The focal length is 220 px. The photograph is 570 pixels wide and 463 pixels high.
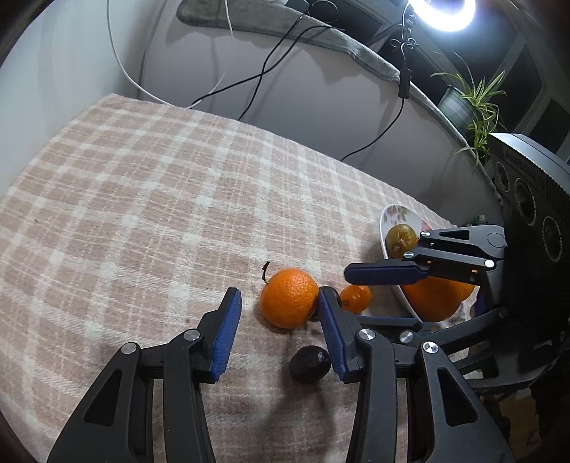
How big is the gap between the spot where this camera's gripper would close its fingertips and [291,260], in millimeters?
45

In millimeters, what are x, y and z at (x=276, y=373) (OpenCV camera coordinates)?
(-3, 82, 114)

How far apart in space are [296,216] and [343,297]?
8.6 cm

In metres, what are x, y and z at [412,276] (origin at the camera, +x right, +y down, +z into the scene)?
(0.089, 0.027, 0.128)

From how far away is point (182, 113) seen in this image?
226mm

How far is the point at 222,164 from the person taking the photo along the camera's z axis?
200mm

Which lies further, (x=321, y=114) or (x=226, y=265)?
(x=321, y=114)

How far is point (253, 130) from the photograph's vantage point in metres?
0.260

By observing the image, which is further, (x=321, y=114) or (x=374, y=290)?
(x=321, y=114)

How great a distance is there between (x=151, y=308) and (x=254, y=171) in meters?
0.159

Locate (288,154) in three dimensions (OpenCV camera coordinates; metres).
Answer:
(0.010, -0.104, 0.264)

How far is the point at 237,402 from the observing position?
0.094m

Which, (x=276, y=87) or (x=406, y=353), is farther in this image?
(x=276, y=87)

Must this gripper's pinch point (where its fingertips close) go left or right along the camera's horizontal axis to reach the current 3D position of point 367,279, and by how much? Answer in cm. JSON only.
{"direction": "right", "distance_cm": 6.2}

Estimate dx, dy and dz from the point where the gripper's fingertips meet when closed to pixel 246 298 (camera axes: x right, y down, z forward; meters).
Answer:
(-0.022, 0.005, 0.006)

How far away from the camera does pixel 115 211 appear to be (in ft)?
0.413

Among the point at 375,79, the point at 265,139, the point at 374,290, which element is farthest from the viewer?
the point at 375,79

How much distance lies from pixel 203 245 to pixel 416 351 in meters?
0.140

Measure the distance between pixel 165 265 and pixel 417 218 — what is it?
11.73 inches

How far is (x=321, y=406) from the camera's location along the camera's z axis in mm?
108

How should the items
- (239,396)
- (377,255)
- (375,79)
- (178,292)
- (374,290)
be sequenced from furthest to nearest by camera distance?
1. (375,79)
2. (377,255)
3. (374,290)
4. (178,292)
5. (239,396)

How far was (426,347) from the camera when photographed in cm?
6.4

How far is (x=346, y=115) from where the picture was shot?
398 millimetres

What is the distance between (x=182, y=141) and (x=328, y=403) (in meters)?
0.262

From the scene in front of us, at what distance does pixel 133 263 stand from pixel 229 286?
0.213ft

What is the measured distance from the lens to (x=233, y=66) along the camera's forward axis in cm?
30.5

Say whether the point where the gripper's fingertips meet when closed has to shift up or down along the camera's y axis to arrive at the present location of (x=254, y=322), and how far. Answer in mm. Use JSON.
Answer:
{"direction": "down", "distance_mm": 18}
